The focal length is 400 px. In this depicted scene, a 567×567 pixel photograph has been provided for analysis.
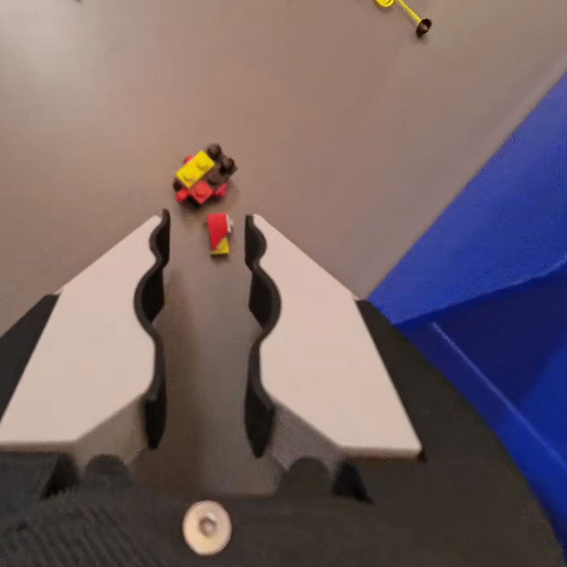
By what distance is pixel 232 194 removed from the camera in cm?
17.8

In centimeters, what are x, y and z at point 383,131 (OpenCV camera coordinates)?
(4.9, -7.9, 21.1)

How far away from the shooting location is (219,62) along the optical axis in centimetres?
18.1

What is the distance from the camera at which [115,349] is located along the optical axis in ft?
0.249

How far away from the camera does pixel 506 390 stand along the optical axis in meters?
0.220

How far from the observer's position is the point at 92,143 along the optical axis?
0.512 feet

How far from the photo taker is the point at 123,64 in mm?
164

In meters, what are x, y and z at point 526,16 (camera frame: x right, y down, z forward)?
(0.139, -0.160, 0.254)

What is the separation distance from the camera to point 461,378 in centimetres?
15.1

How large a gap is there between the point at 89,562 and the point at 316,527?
28 millimetres

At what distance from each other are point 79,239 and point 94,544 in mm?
131

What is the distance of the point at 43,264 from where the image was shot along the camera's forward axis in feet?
0.476

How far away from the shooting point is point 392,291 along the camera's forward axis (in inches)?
6.86

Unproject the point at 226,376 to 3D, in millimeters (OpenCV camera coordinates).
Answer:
(-26, 38, 170)
